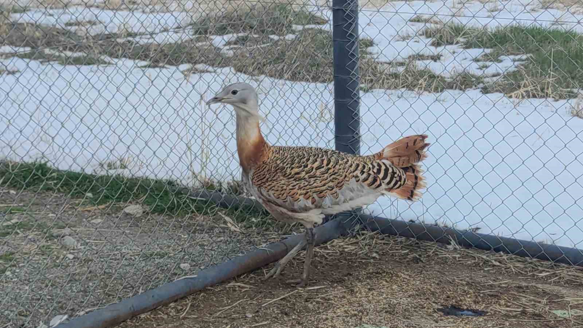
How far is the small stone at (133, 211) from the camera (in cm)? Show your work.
Endpoints: (124, 208), (143, 213)
Real size: about 14.7 cm
Size in the image = sqrt((143 - 124)^2 + (213 - 208)^2) = 20 px
Focal length: about 660 px
Depth = focal length * real size / size in the image = 660 * 14.7 / 20 = 485.1 cm
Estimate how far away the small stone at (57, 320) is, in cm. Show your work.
Endpoints: (49, 325), (68, 315)
Real size: about 10.9 cm
Size in the image = sqrt((68 - 49)^2 + (325 - 315)^2) = 21 px
Depth = focal length * real size / size in the image = 660 * 10.9 / 21 = 342.6 cm
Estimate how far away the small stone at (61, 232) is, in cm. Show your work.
Endpoints: (51, 234), (71, 231)
Real size: about 13.7 cm
Size in the image = sqrt((71 - 51)^2 + (234 - 231)^2) = 20 px
Depth = focal length * real size / size in the image = 660 * 13.7 / 20 = 452.1 cm
